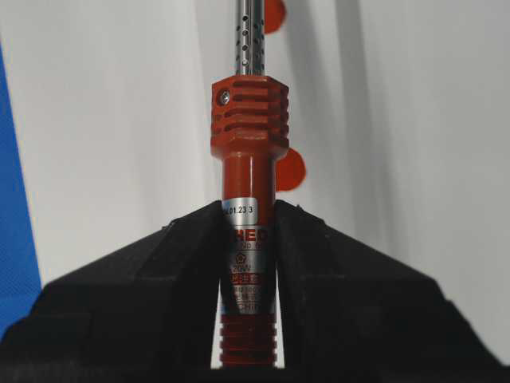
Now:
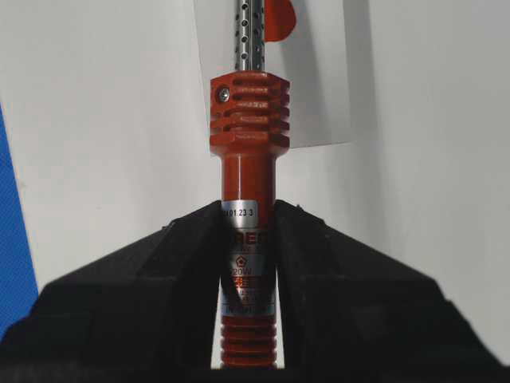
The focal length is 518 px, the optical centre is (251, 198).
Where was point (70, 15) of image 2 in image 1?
[106, 152]
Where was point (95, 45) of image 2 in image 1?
[128, 179]
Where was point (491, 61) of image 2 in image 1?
[501, 192]
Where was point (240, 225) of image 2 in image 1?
moved
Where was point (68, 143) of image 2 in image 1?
hidden
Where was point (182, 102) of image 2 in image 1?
hidden
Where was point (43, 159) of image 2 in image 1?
hidden
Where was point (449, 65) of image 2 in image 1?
[461, 195]
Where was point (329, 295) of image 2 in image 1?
on the gripper
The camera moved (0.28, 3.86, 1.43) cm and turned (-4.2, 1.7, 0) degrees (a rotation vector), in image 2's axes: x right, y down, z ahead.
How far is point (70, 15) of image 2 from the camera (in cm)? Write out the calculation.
In image 1: (106, 152)
Lens distortion: small
Corrected for the turn = (106, 152) rotated by (4.2, -1.7, 0) degrees = (88, 113)
Disparity in y = 113 - 15 = 98 px
Pixels from centre = 113 - 198 = -85 px
Depth = (focal length * move down - pixels from centre * move ahead) / disparity = (518 * 3.86 - (-85) * 1.43) / 98 = (1999.48 - (-121.55)) / 98 = 2121.03 / 98 = 21.6 cm
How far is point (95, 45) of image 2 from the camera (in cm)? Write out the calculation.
In image 1: (128, 179)
Lens distortion: small
Corrected for the turn = (128, 179) rotated by (4.2, -1.7, 0) degrees = (111, 141)
Disparity in y = 141 - 45 = 96 px
Pixels from centre = 141 - 198 = -57 px
Depth = (focal length * move down - pixels from centre * move ahead) / disparity = (518 * 3.86 - (-57) * 1.43) / 96 = (1999.48 - (-81.51)) / 96 = 2080.99 / 96 = 21.7 cm
